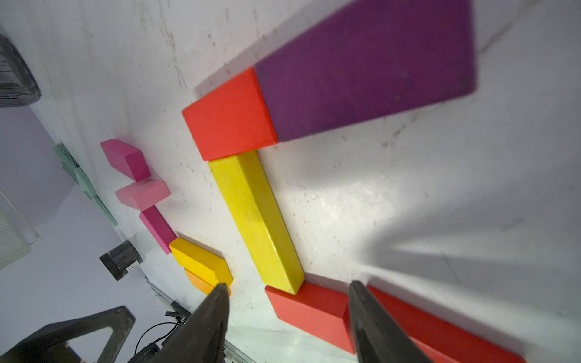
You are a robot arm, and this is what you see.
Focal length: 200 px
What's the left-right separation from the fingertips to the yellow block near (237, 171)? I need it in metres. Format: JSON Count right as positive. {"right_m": -0.027}
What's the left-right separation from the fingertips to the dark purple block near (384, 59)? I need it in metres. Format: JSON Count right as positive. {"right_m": 0.024}
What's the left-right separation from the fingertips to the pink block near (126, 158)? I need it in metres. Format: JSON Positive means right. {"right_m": -0.156}
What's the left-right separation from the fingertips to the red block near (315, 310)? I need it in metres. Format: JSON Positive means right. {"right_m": 0.017}
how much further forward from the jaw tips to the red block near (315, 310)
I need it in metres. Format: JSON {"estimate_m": 0.013}
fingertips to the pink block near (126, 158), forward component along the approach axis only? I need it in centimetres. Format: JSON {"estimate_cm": 11.9}
